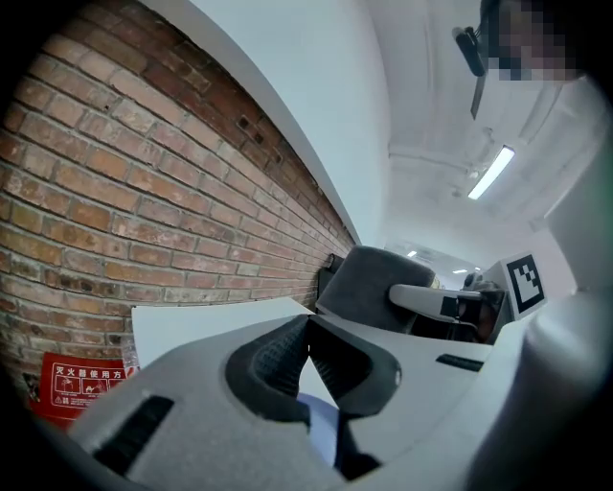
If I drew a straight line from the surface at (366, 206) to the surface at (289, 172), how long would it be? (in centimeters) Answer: ~102.6 cm
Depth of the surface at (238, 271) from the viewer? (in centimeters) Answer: ~55.0 cm
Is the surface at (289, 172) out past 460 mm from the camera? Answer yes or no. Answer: Yes
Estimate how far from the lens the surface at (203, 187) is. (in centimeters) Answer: ~34.9 cm
